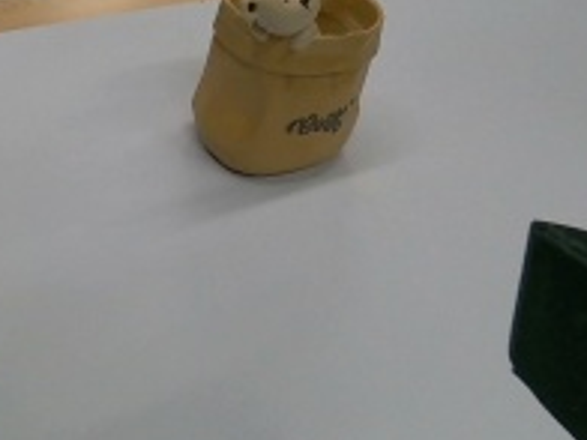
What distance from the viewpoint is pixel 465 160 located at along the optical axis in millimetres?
381

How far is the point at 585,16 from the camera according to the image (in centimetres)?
56.4

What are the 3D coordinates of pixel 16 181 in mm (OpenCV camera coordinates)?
(-133, -19, 295)

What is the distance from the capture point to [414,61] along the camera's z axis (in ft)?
1.506

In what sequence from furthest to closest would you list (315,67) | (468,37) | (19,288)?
(468,37) → (315,67) → (19,288)

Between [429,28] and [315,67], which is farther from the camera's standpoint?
[429,28]

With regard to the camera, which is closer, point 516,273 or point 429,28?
point 516,273

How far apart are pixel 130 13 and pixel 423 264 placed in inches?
10.73

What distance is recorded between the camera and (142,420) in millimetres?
221

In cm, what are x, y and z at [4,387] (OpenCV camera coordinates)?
(-10.2, 6.0, 21.6)

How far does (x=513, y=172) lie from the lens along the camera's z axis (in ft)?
1.247

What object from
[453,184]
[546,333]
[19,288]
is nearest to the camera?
[546,333]

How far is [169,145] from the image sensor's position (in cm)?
34.0

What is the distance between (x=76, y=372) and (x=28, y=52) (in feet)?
0.787

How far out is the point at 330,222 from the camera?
0.319 m

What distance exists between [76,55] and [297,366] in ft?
0.818

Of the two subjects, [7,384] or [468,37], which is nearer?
[7,384]

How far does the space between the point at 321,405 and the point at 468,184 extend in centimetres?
16.9

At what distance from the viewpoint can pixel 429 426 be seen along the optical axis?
24.8 centimetres

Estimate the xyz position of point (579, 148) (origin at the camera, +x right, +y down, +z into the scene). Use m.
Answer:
(0.159, -0.041, 0.412)

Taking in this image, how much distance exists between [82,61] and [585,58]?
13.89 inches

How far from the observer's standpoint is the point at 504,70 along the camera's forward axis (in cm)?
47.0

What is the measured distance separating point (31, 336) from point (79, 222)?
6.6 centimetres
